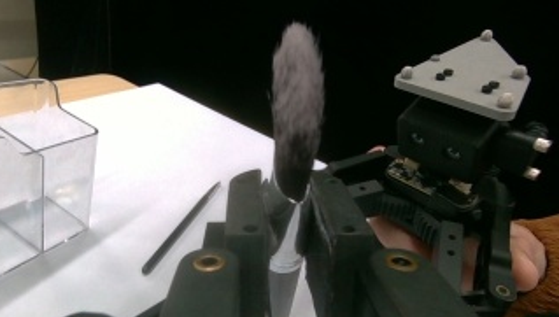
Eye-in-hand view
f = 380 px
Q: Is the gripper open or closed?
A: The gripper is closed around a brush with soft bristles.
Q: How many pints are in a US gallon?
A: There are eight pints in a US gallon.
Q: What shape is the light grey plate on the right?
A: Roughly triangular, with cut-off corners.
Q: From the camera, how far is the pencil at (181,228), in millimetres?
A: About 312 mm
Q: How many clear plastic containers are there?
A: Just one.
